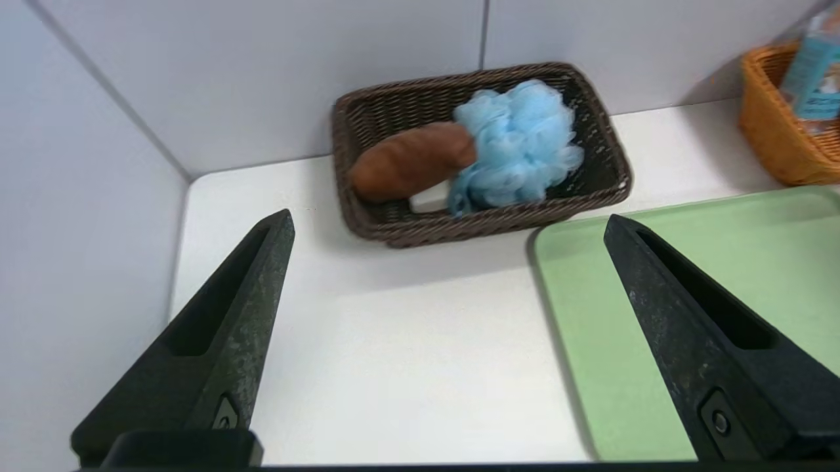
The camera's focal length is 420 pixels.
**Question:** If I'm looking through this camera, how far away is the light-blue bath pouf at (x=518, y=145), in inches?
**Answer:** 17.4 inches

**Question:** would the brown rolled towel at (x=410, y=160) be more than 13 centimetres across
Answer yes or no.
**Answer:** no

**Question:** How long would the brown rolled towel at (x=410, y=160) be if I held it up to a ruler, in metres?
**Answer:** 0.133 metres

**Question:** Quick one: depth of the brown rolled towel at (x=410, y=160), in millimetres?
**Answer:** 432 millimetres

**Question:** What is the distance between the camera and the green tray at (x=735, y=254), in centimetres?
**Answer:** 48.0 centimetres

